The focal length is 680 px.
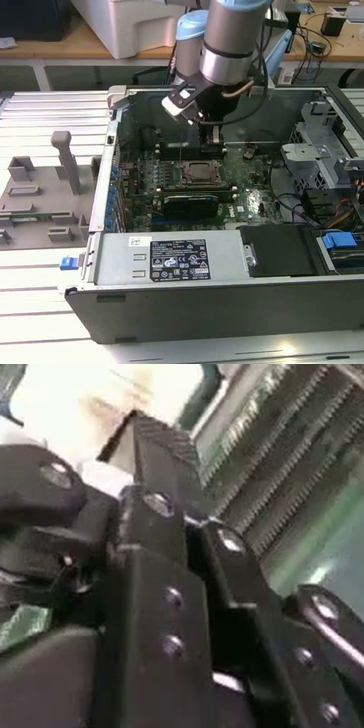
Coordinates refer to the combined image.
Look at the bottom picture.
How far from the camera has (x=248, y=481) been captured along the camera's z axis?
0.703 feet

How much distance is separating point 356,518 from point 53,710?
168mm

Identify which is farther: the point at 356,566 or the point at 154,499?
the point at 356,566

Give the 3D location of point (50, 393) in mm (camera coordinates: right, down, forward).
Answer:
(-36, -42, 182)

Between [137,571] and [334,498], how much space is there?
5.48 inches

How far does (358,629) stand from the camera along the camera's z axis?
0.126 metres

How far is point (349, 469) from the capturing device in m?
0.220

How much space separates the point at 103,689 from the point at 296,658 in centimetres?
3.2

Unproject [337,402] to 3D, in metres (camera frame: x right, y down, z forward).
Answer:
(0.046, -0.043, 0.207)

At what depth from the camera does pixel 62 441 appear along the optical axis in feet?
0.624

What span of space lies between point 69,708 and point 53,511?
1.53 inches

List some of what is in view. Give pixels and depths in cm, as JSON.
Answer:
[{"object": "thin latch lever", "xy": [363, 380], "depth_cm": 20.5}]

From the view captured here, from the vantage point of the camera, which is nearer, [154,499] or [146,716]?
[146,716]

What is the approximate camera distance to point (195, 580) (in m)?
0.105

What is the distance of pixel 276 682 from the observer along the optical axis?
0.094 metres

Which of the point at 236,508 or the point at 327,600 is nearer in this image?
the point at 327,600

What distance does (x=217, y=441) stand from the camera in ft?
0.674

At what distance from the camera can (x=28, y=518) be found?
4.14 inches
